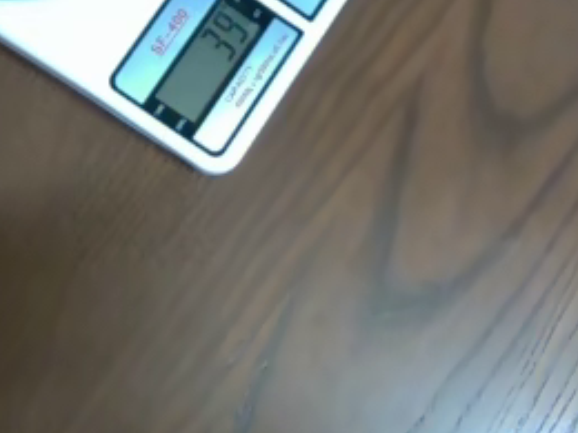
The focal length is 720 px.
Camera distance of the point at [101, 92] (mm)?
~289 mm
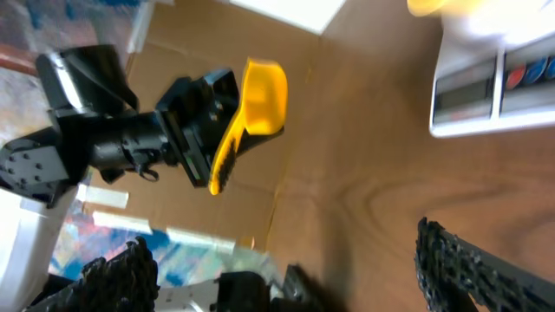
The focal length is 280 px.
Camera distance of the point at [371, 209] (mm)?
~393 mm
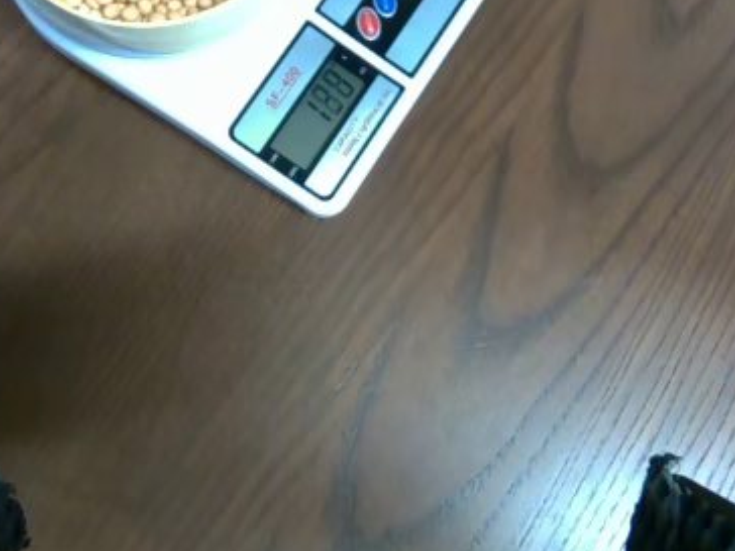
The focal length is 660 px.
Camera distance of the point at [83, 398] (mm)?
~285 mm
